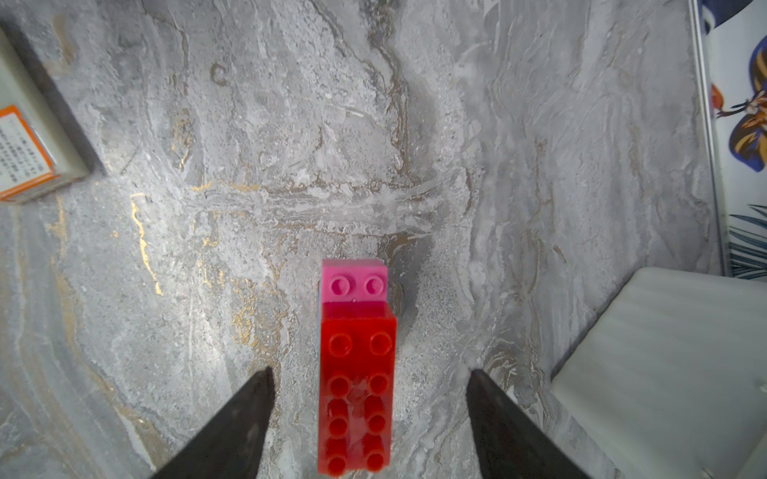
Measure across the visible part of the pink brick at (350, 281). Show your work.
Physical size ≈ 3.0 cm
Opposite edges: (322, 281), (387, 281)
Size in pixels = 387 - 322 = 65 px
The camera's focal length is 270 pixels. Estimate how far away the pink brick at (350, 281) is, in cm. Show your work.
Distance from the camera = focal length × physical size / size in pixels = 270 × 3.0 / 65 = 12.5 cm
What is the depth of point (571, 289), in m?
0.280
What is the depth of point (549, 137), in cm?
25.6
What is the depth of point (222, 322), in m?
0.207
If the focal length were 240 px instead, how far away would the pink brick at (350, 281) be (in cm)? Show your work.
Distance from the camera = focal length × physical size / size in pixels = 240 × 3.0 / 65 = 11.1 cm
